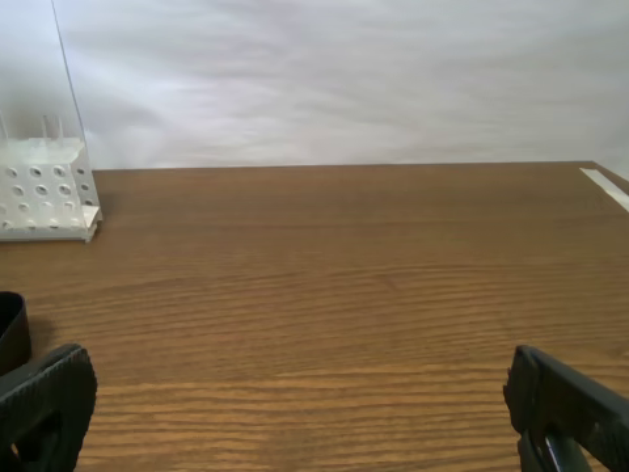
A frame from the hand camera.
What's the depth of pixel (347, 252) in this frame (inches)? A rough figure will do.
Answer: Depth: 18 inches.
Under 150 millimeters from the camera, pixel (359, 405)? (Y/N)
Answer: N.
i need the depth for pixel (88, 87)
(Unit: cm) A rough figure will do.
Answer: About 54 centimeters.
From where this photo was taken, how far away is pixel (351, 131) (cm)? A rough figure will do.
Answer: Depth: 62 centimeters.
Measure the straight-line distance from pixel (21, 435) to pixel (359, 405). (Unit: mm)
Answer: Around 247 millimeters.
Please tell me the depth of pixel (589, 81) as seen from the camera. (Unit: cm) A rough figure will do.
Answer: Around 63 centimeters.
